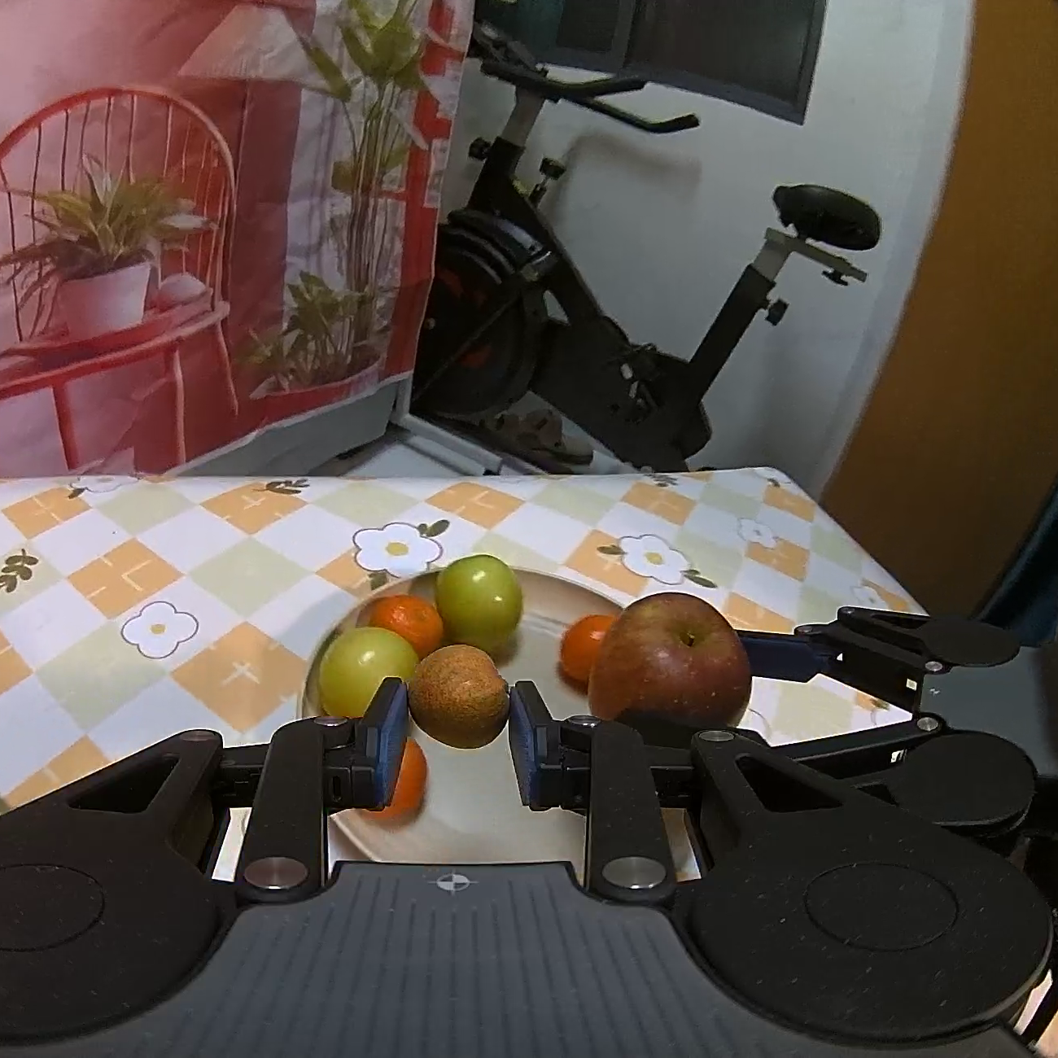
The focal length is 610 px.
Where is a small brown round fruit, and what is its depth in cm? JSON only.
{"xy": [455, 688], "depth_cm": 14.7}
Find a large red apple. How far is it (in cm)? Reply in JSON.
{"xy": [671, 655], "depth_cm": 19.9}
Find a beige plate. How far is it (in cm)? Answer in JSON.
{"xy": [473, 817], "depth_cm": 24.6}
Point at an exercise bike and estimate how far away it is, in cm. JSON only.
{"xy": [491, 336], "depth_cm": 127.3}
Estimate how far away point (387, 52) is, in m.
0.770
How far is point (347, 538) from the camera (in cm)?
39.0
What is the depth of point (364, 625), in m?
0.301
